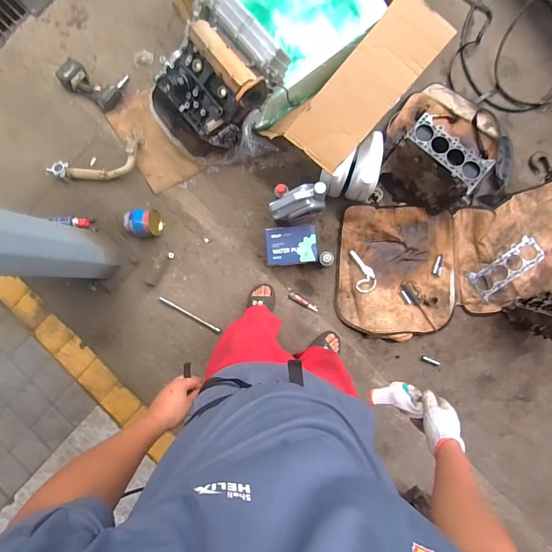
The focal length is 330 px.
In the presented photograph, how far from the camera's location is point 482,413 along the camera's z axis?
1.407m

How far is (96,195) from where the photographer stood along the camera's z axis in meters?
1.527

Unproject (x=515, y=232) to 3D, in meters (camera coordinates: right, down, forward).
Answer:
(1.050, -0.191, 1.418)

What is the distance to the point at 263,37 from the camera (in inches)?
46.40

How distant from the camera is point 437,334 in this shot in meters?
1.460

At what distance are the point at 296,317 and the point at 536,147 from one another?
1.327 m

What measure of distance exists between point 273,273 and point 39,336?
1.147m

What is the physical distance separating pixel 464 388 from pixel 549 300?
49.7 cm

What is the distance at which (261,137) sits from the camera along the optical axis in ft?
4.785

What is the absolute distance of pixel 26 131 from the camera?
1605mm

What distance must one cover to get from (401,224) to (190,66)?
108.4 centimetres

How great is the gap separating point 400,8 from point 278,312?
1241 millimetres

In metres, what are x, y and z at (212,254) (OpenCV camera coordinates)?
(-0.286, -0.097, 1.510)

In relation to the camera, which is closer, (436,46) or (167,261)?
(436,46)

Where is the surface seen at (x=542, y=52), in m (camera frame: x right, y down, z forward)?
(1.190, -0.998, 1.436)

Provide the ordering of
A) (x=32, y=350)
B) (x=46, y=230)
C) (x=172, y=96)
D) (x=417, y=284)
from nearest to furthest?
(x=46, y=230) < (x=172, y=96) < (x=417, y=284) < (x=32, y=350)

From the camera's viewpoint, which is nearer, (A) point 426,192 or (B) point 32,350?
(A) point 426,192

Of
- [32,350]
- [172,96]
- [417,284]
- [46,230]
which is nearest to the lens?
[46,230]

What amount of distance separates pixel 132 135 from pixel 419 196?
1.293m

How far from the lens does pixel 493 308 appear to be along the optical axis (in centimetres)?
143.4

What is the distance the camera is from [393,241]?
57.79 inches

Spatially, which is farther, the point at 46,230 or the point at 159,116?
the point at 159,116

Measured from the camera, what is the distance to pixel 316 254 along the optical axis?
4.560 feet
